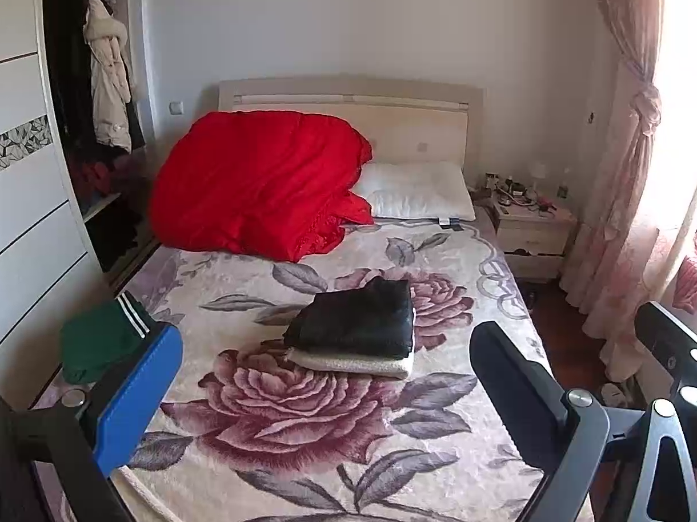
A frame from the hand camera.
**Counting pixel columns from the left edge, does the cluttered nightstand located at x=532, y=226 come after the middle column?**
yes

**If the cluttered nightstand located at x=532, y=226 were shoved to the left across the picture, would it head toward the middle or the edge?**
the middle

